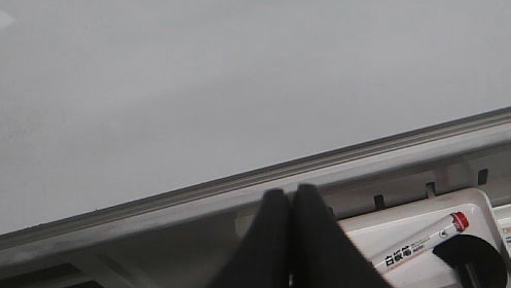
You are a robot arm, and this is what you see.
[request] Estimate the distance from the fingertips to the tray @ (474, 207).
A) 0.33 m B) 0.20 m
[reply] A
[request] Is the red-capped marker @ (423, 241) left or right of the robot hand?
A) right B) left
[reply] A
[request] Robot, how far forward along the approach axis is the red-capped marker @ (423, 241) from your fingertips?
A) 0.80 m B) 0.23 m C) 0.12 m D) 0.43 m
[reply] B
[request] How far do you have to raise or lower the gripper, in its own frame, to point straight at the red-capped marker @ (423, 241)?
A) up: 0.18 m B) down: 0.18 m
[reply] B
